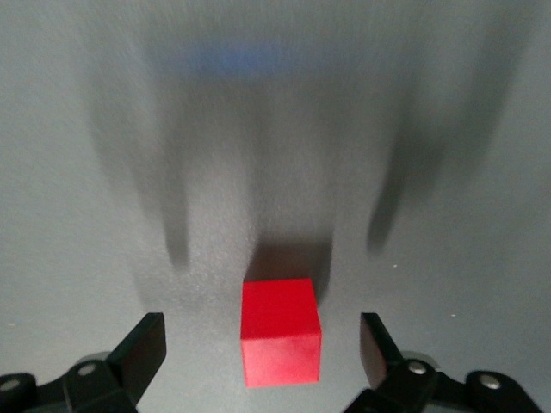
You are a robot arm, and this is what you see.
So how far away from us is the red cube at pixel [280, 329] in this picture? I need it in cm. About 14 centimetres from the camera.
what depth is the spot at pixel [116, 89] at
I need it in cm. It's about 12 centimetres away.
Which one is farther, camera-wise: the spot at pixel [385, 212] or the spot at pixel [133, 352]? That would be the spot at pixel [385, 212].
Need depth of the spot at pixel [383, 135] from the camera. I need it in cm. Estimated at 13 centimetres.
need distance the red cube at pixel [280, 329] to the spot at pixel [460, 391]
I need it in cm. roughly 7 centimetres
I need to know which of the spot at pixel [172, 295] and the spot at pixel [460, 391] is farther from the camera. The spot at pixel [172, 295], I'd say.
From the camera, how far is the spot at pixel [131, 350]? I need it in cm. The camera is 12 centimetres from the spot at pixel [131, 350].
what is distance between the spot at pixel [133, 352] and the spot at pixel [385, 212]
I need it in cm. It comes to 12 centimetres.
